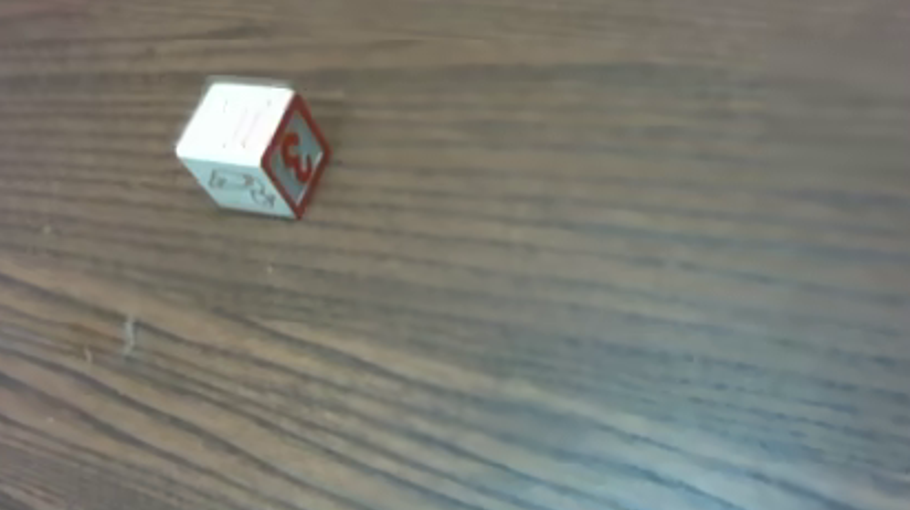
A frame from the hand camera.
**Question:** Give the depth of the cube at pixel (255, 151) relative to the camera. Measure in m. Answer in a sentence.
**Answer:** Relative to the camera, the cube at pixel (255, 151) sits at a depth of 0.211 meters.

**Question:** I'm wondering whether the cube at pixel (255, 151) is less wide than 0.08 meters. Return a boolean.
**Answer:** true

